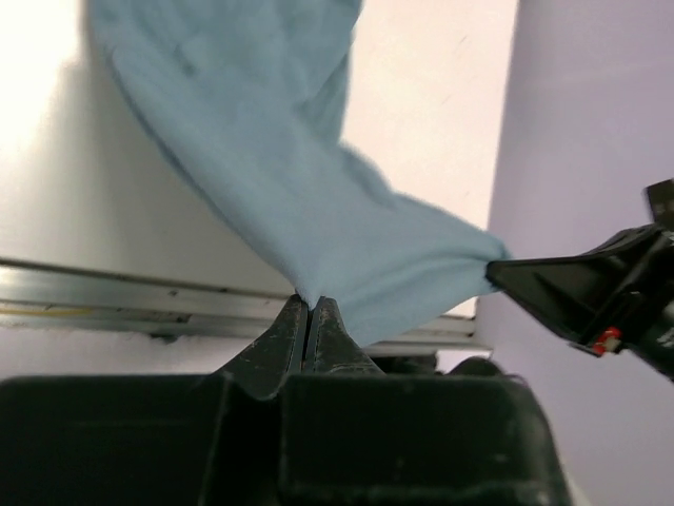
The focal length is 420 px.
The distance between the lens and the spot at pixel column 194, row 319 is 342mm.
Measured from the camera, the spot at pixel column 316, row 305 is 128mm away.
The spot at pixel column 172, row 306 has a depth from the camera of 329mm.
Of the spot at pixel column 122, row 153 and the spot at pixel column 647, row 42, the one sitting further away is the spot at pixel column 647, row 42.
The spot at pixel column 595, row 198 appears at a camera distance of 667mm.
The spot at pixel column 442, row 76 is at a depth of 581mm.
